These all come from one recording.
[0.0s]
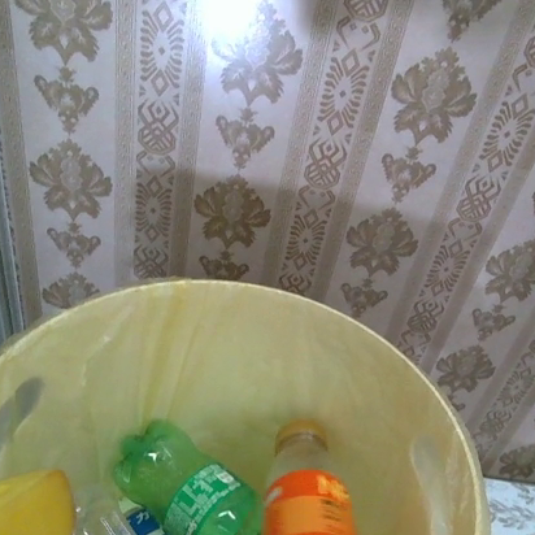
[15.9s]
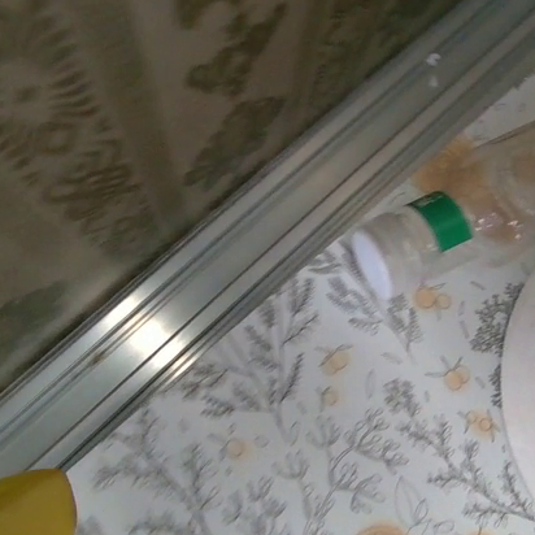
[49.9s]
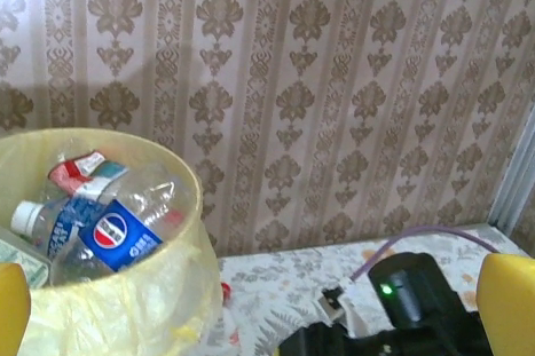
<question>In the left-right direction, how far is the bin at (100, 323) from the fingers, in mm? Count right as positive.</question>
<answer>-102</answer>
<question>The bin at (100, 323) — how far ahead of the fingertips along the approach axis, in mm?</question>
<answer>149</answer>
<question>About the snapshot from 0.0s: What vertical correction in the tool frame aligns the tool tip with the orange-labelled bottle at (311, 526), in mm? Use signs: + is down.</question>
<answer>174</answer>
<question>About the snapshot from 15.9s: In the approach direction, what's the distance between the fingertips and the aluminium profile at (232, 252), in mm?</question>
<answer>197</answer>
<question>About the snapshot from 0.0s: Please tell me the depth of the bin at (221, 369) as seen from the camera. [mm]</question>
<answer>398</answer>
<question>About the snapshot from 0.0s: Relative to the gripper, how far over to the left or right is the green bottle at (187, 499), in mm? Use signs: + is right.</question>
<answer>-90</answer>
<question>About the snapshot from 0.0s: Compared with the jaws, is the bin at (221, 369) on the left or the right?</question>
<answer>left</answer>
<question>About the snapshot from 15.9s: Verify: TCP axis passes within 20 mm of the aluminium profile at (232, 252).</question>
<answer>Nope</answer>
